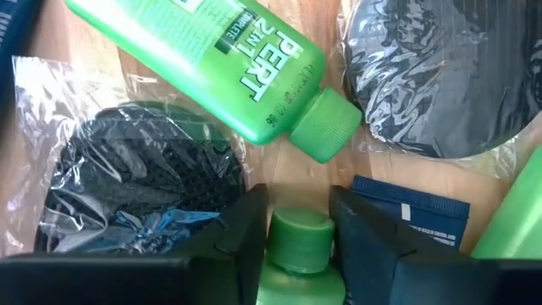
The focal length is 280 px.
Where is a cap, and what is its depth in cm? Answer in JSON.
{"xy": [328, 124], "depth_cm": 8.1}
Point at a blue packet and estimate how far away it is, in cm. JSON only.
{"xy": [435, 214], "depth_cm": 9.9}
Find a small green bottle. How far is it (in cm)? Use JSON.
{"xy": [300, 280], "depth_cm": 8.7}
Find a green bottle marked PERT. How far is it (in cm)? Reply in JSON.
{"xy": [221, 47], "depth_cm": 7.7}
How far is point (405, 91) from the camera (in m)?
0.09
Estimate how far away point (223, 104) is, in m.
0.08
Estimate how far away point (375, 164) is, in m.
0.10
